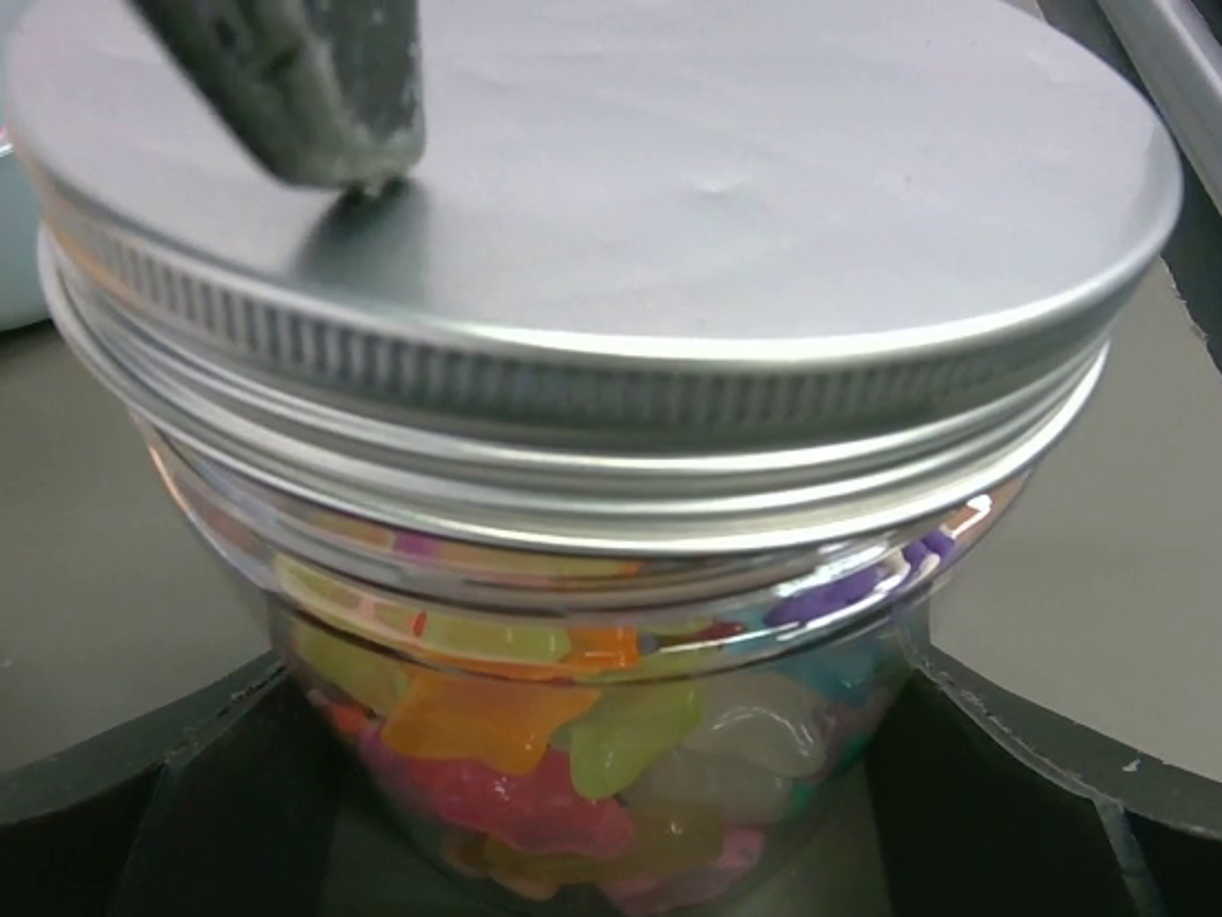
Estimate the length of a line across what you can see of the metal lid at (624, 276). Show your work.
Actual size ≈ 7.0 cm
Edges: (47, 276), (1139, 276)
Apparent size = 1139 - 47 = 1092 px
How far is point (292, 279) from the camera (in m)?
0.045
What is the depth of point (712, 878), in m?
0.113
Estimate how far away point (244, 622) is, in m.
0.157
